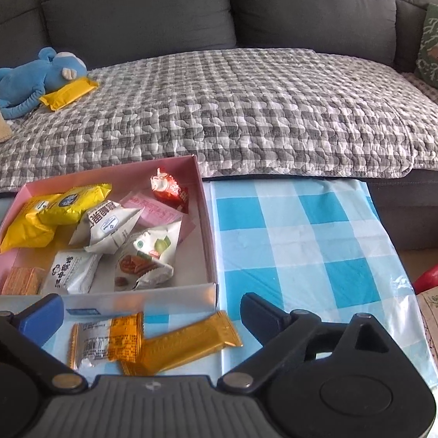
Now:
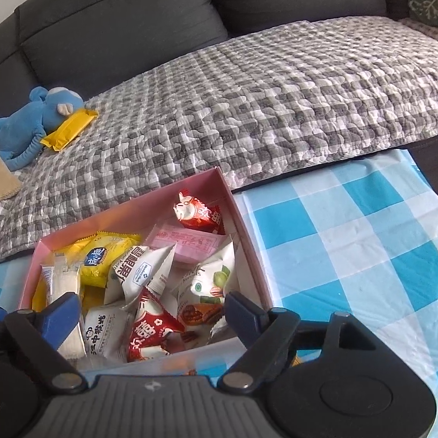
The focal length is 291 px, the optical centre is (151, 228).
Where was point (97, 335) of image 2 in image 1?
[63, 272]
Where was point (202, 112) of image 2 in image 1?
[193, 106]
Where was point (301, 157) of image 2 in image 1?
[268, 164]
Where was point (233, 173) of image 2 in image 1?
[206, 163]
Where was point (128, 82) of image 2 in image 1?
[132, 63]
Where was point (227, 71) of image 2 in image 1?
[225, 76]
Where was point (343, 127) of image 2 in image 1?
[312, 149]
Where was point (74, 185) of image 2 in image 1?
[64, 143]
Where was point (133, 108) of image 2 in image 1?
[132, 88]
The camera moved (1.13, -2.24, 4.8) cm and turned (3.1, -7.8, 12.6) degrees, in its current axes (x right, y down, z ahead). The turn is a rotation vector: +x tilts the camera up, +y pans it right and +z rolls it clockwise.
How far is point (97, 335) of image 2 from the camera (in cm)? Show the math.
In image 1: (63, 272)
Lens distortion: too large to triangulate
Estimated depth ≈ 25.5 cm
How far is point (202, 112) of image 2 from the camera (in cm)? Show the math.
In image 1: (193, 106)
Lens distortion: too large to triangulate
Estimated depth ≈ 35.8 cm
